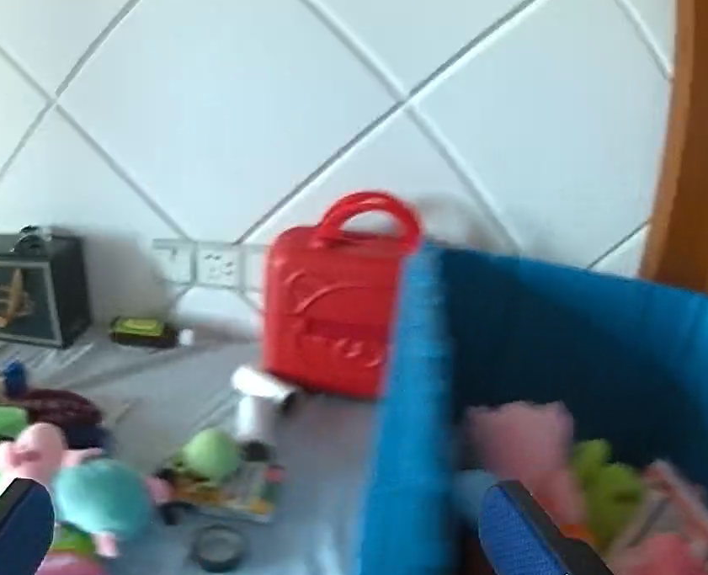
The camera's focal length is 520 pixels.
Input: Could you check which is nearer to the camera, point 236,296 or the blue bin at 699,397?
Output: The blue bin at 699,397 is the nearer one.
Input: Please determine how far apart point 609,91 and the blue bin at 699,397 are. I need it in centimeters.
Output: Somewhere around 49.8 centimeters.
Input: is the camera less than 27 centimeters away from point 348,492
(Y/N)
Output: N
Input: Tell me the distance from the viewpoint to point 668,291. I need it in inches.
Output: 21.2 inches, roughly.
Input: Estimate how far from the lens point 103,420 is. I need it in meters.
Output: Close to 0.657 meters.
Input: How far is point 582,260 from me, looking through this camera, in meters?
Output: That's 0.857 meters.
